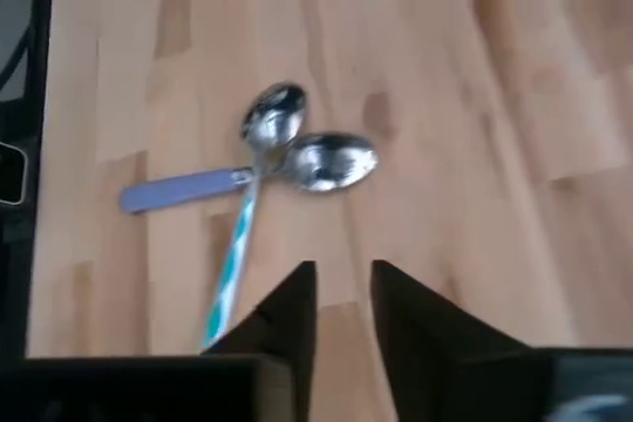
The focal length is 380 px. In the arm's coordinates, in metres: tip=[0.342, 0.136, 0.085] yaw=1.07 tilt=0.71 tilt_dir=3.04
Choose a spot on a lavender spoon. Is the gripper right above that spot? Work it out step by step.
Lavender spoon: at (215, 177)
Where the gripper would land: (386, 296)
Offset right in the image ≈ -0.098 m
Offset up in the image ≈ 0.071 m
Image right, in the arm's axes = (cos(yaw), sin(yaw)) = (cos(1.07), sin(1.07)) = (0.480, 0.877)
Image up, in the arm's axes = (-sin(yaw), cos(yaw)) = (-0.877, 0.480)
Move = offset right × image right + offset up × image up = -0.098 × (0.480, 0.877) + 0.071 × (-0.877, 0.480) = (-0.109, -0.052) m
Goal = tip + move = (0.342, 0.136) + (-0.109, -0.052) = (0.233, 0.084) m
Length of the move = √((-0.109)² + (-0.052)²) = 0.121 m
Lined up (within 0.02 m)? 0.121 ≥ 0.02, so no
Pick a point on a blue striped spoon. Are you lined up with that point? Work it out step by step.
Blue striped spoon: at (237, 239)
Where the gripper would land: (386, 296)
Offset right in the image ≈ -0.080 m
Offset up in the image ≈ 0.031 m
Image right, in the arm's axes = (cos(yaw), sin(yaw)) = (cos(1.07), sin(1.07)) = (0.480, 0.877)
Image up, in the arm's axes = (-sin(yaw), cos(yaw)) = (-0.877, 0.480)
Move = offset right × image right + offset up × image up = -0.080 × (0.480, 0.877) + 0.031 × (-0.877, 0.480) = (-0.066, -0.055) m
Goal = tip + move = (0.342, 0.136) + (-0.066, -0.055) = (0.276, 0.081) m
Length of the move = √((-0.066)² + (-0.055)²) = 0.086 m
Lined up (within 0.02 m)? 0.086 ≥ 0.02, so no
